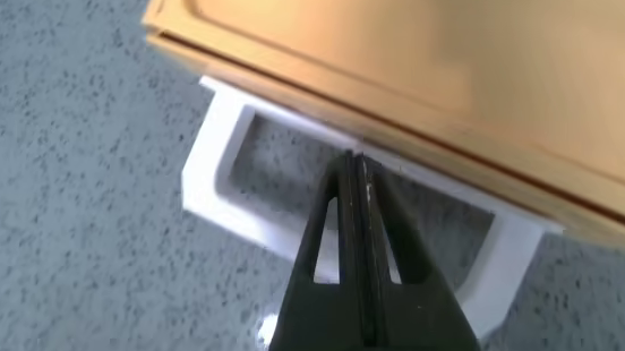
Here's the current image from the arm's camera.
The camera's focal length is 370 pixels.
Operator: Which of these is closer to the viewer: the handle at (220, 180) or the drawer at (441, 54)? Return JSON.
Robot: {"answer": "drawer"}
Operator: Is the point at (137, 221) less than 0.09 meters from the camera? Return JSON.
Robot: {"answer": false}
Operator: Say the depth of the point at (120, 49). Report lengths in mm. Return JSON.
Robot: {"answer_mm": 225}
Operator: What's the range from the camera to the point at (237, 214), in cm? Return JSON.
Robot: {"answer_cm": 16.0}
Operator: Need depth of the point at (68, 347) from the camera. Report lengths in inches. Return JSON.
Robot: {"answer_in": 8.4}
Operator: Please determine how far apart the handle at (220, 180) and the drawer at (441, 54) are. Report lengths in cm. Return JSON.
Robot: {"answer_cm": 10.4}
